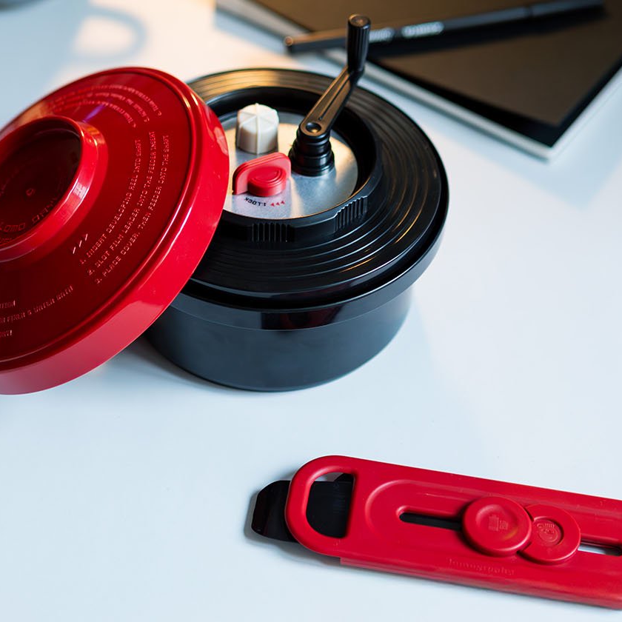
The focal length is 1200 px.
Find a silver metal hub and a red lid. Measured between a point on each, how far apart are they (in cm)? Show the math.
Silver metal hub: at (298, 184), depth ≈ 44.3 cm
Red lid: at (70, 231), depth ≈ 41.0 cm
Offset in the image plane ≈ 8.1 cm
Depth offset = 44.3 - 41.0 = 3.3 cm
Distance = sqrt(offset in the image plane^2 + depth offset^2) = sqrt(8.1^2 + 3.3^2) = 8.7 cm
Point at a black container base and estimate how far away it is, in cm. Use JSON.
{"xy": [275, 347], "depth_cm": 42.6}
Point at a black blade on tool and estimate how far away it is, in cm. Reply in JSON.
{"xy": [317, 511], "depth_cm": 41.1}
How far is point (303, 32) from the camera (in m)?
0.61
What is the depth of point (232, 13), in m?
0.64
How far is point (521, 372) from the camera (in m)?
0.46
